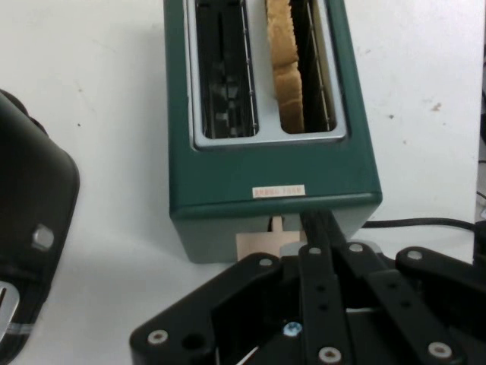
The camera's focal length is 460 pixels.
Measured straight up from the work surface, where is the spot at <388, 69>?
It's 0.0cm up.
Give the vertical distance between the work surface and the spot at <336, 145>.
It's 15.9cm up.
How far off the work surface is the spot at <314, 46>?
It's 14.5cm up.
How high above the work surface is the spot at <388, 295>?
It's 28.9cm up.
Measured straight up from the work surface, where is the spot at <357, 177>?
Its height is 15.8cm.
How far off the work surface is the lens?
It's 40.6cm up.
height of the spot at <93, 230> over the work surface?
Its height is 0.0cm.
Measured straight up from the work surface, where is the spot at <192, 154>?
Its height is 15.8cm.
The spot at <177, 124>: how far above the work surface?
It's 15.7cm up.
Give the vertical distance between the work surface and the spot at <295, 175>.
Its height is 15.9cm.
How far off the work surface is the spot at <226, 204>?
Its height is 15.7cm.
